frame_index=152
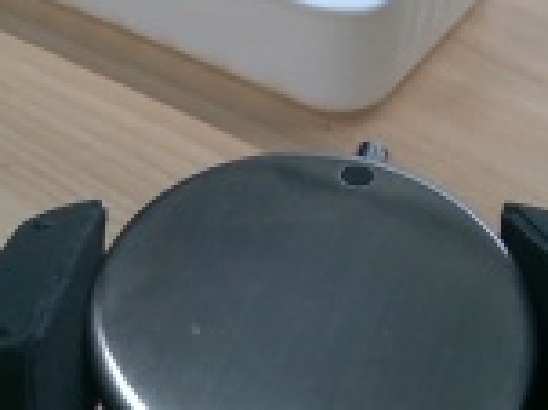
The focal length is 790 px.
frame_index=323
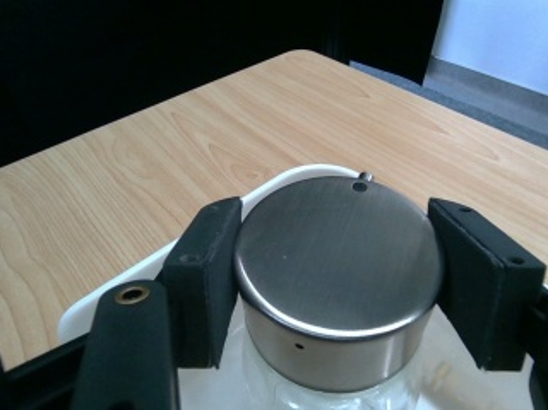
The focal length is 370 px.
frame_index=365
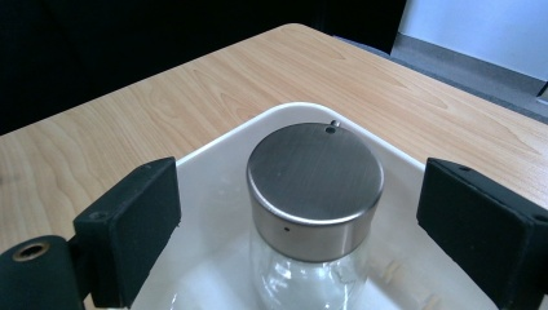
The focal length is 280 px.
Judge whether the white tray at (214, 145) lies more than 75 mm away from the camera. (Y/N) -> Y.
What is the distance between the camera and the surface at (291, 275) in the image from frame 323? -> About 72 mm.
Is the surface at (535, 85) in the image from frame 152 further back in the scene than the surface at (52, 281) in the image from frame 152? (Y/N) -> Y.
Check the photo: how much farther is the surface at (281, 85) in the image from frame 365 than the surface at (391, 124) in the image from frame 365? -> About 59 mm.
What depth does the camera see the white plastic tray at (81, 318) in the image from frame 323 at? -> About 112 mm.
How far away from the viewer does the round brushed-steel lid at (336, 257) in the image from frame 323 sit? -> About 74 mm.
